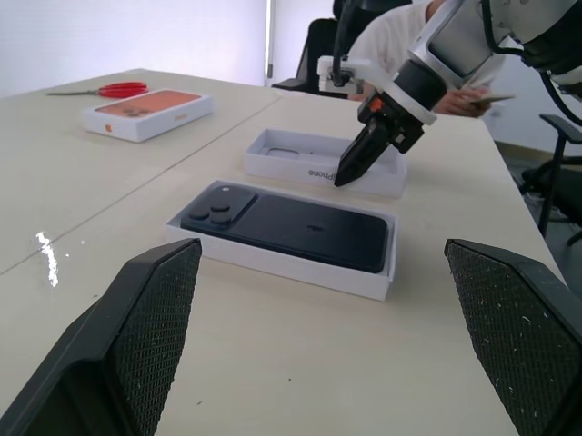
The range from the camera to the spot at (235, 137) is 50.1 centimeters.
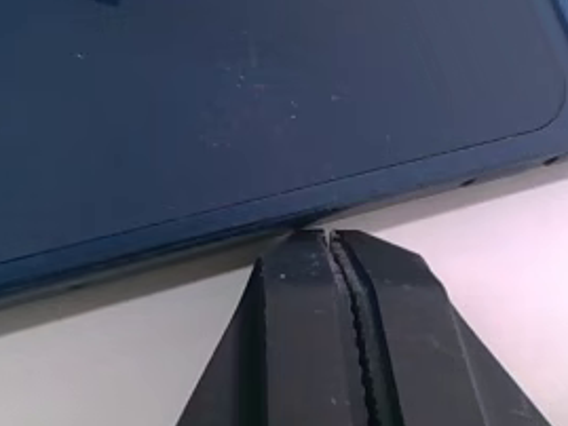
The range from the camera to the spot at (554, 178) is 12.0 centimeters.
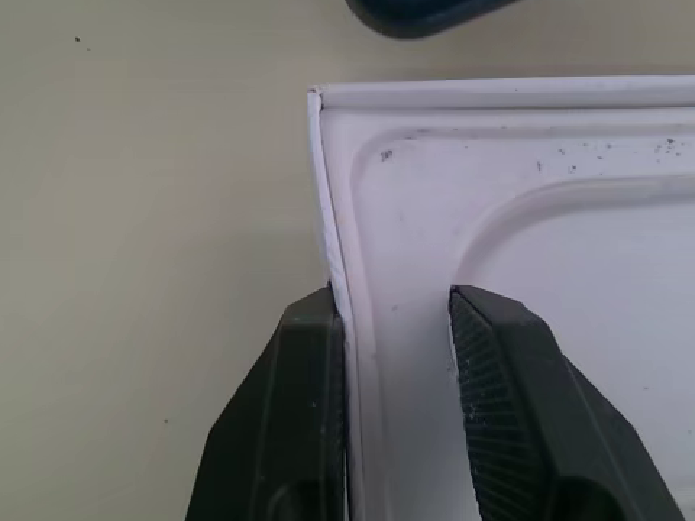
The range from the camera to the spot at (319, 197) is 9.7 centimeters.
